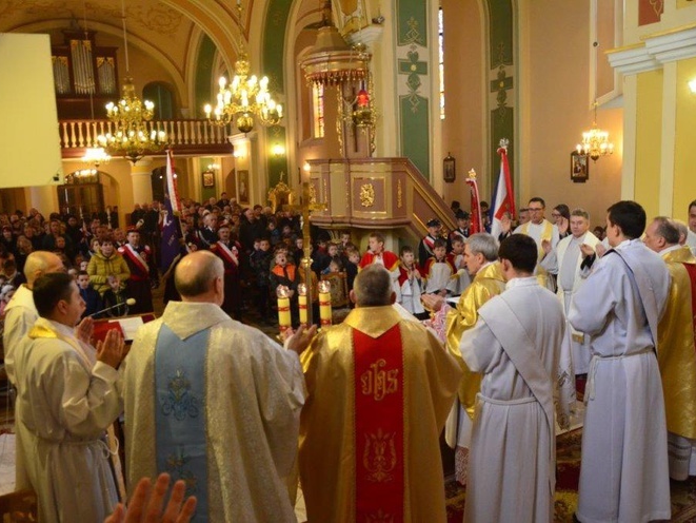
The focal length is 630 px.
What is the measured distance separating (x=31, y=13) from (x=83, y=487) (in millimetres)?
23033

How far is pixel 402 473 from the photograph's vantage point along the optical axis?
11.1ft

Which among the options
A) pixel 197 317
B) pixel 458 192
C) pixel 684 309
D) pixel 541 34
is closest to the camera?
pixel 197 317

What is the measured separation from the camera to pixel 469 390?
4.43 m

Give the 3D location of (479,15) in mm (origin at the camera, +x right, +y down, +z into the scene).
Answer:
(3379, -6311, 16168)

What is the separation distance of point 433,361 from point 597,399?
4.45ft

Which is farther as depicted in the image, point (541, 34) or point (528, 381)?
point (541, 34)

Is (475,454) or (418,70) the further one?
(418,70)

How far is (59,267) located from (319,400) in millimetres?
2038

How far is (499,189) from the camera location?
680 cm

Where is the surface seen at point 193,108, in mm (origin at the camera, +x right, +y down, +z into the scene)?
(-5847, -5789, 23863)

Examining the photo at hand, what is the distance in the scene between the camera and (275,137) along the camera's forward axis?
61.3ft

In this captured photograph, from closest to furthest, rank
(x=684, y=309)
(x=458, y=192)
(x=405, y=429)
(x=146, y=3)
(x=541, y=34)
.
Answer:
(x=405, y=429) < (x=684, y=309) < (x=541, y=34) < (x=458, y=192) < (x=146, y=3)

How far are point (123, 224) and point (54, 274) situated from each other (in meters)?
22.6

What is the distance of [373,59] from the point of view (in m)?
12.3

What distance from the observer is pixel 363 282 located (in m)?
3.20

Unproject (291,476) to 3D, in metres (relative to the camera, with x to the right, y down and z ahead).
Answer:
(-0.29, 1.11, 3.26)

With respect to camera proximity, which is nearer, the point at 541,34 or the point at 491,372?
the point at 491,372

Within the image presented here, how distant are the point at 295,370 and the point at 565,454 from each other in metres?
3.19

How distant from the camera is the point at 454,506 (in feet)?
14.4

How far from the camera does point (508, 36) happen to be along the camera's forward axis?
15.6m

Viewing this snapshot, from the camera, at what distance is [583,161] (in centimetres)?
1433

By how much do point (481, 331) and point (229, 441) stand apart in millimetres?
1460
